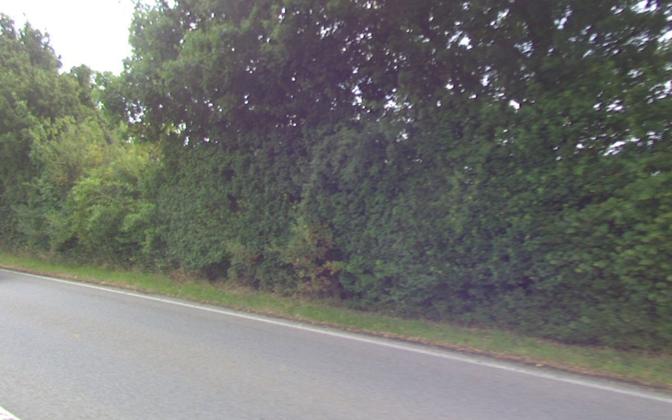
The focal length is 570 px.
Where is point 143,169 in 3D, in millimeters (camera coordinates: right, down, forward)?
(-4900, -996, 14618)

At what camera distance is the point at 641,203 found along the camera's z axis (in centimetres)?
648

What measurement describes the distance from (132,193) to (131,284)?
3.17 m

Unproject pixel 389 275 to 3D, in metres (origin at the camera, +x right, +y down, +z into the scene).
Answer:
(0.93, 1.10, 9.88)

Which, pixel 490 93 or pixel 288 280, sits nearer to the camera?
pixel 490 93

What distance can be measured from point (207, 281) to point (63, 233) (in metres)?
7.39

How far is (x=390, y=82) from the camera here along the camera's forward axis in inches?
375

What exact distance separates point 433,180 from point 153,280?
6738 mm

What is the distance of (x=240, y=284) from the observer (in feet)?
38.0

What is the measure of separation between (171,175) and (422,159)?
7.01 metres

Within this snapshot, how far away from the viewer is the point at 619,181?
268 inches

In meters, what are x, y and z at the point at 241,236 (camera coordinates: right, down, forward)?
(-1.88, 0.52, 11.46)

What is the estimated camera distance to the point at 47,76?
18.8 meters

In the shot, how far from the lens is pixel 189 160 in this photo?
509 inches

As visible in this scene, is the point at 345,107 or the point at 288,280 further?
the point at 288,280

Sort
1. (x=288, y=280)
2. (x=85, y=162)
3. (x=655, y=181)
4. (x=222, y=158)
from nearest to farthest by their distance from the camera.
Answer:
1. (x=655, y=181)
2. (x=288, y=280)
3. (x=222, y=158)
4. (x=85, y=162)

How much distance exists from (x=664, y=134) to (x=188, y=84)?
8857mm

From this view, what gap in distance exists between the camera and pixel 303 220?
1024 cm

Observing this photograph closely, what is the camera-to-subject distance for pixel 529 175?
7470 mm

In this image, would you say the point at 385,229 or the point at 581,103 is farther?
the point at 385,229

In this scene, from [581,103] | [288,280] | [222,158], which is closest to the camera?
[581,103]

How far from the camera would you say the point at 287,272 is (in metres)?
10.9

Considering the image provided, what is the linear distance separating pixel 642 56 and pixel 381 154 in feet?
12.7
